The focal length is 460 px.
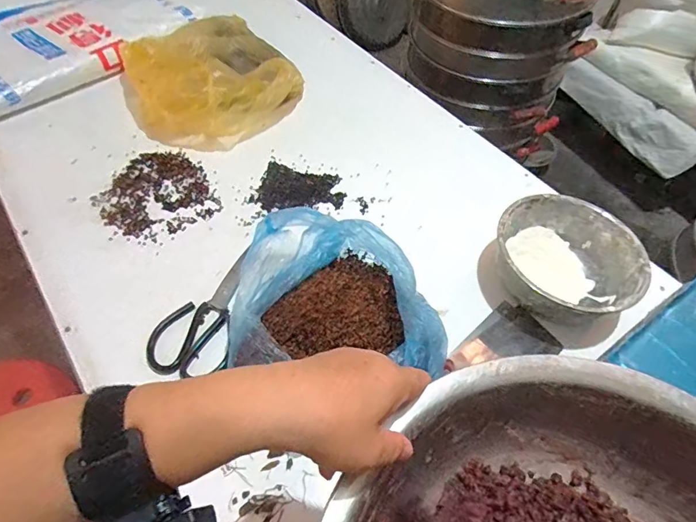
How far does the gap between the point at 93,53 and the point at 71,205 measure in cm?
37.0

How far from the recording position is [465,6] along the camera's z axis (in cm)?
138.4

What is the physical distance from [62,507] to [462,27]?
5.181ft

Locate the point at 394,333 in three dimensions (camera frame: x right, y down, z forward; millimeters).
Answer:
(58, 90, 565)

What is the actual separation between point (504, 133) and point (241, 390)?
1.474 metres

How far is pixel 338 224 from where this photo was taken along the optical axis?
1.973ft

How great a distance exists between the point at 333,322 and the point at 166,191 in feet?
1.306

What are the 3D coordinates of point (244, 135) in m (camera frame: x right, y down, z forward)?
(-0.193, -0.232, 0.845)

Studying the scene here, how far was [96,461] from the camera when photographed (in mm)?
215

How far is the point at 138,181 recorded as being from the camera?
0.750 m

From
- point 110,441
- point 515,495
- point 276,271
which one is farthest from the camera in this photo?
point 276,271

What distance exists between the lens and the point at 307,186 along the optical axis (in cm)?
77.2

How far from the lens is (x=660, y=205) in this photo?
1.849m

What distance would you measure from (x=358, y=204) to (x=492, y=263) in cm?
23.5

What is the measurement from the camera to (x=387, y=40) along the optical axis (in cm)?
253.6

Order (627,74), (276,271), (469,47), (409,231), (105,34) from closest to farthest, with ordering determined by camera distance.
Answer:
(276,271)
(409,231)
(105,34)
(469,47)
(627,74)

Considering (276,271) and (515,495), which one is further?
(276,271)

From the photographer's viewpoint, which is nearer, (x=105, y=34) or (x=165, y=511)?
(x=165, y=511)

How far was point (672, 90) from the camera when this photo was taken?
66.17 inches

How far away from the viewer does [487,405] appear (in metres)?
0.370

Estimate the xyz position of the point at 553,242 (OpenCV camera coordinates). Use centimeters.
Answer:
(32.8, -2.9, 73.4)

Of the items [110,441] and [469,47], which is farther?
[469,47]

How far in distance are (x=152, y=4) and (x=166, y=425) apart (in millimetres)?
1058
